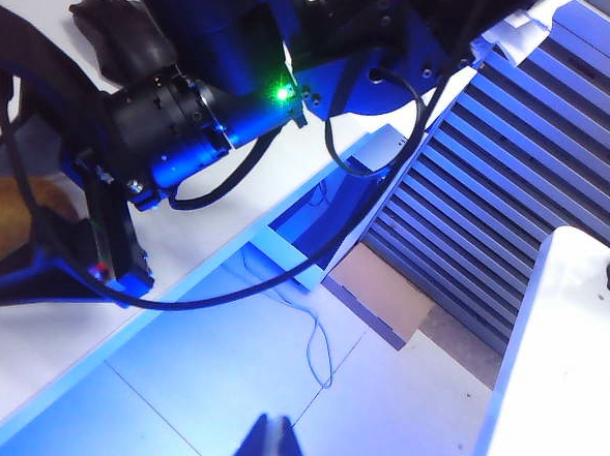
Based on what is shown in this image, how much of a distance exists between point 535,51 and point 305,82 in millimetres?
752

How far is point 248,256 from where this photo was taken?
119.1cm

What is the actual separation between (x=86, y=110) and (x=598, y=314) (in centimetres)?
42.2

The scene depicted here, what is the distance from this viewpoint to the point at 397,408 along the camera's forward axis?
106.5cm

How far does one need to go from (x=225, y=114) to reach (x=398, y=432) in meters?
0.968

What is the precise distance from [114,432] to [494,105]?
3.101 ft

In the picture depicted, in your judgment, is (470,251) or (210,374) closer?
(210,374)

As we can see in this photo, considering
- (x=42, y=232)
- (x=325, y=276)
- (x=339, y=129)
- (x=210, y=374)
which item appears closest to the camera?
(x=42, y=232)

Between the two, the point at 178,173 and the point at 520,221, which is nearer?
the point at 178,173

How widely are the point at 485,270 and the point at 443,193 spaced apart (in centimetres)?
22.9

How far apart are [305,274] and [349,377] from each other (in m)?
0.260

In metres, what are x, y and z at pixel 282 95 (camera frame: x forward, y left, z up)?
(0.244, 0.012, 0.068)

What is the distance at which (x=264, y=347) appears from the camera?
3.464 feet

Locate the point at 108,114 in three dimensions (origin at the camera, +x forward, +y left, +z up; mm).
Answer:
(243, 99, 57)

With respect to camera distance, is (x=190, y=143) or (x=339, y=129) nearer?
(x=190, y=143)

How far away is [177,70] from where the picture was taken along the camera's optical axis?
245 mm

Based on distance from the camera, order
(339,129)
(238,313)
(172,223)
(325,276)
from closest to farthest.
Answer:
(172,223) < (339,129) < (238,313) < (325,276)

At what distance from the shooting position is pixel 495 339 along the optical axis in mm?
1257

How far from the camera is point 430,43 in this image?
0.216 meters

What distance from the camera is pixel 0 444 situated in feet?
0.769

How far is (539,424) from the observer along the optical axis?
321 millimetres

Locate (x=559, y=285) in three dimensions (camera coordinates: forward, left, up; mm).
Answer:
(414, -227, -52)

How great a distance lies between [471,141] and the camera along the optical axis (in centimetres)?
98.2
